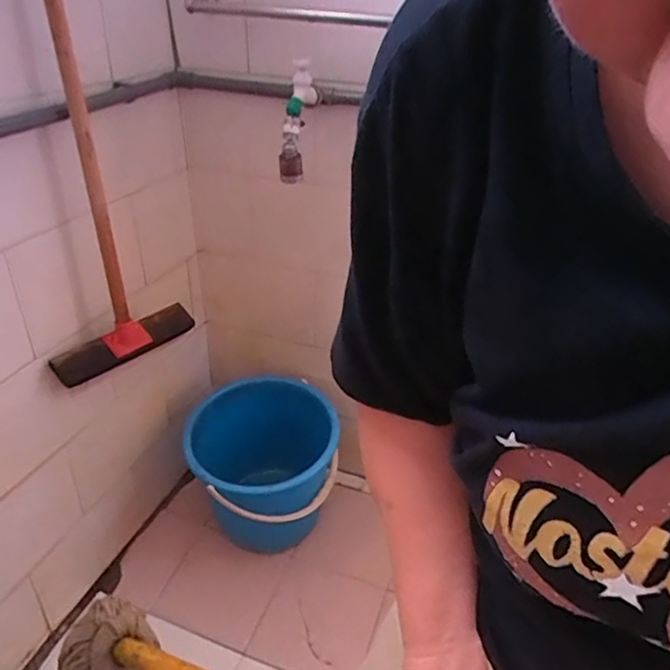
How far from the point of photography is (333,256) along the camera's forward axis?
3.821 feet

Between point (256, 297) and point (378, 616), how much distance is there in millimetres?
769

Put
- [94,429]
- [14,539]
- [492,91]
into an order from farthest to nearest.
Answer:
[94,429], [14,539], [492,91]

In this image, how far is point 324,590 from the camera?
1.331 m

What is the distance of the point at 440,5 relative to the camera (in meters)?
0.214

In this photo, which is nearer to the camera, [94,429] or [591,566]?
[591,566]

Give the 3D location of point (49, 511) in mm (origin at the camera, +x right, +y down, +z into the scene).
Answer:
(-546, 338, 1092)

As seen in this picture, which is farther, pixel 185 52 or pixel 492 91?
pixel 185 52

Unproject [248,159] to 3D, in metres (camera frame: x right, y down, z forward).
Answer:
(-0.159, -0.323, 1.050)

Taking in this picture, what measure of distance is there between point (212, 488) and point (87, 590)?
0.386 metres

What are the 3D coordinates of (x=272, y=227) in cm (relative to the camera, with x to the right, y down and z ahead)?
(-12.7, -21.8, 116.0)

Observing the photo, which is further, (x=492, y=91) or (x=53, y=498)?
(x=53, y=498)

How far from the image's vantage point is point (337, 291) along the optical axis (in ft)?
4.004

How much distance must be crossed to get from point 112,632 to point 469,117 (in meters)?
0.759

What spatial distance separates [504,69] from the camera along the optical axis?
198 mm

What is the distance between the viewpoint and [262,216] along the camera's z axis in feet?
3.770

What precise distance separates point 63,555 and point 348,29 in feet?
3.764

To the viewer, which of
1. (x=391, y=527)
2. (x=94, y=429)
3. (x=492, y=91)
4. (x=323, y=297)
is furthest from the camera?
(x=323, y=297)

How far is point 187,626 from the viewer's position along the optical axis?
4.092 feet

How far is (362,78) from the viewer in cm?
104.9

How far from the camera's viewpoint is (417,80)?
0.221m

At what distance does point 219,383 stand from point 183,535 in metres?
0.397

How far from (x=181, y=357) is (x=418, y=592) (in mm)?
1075
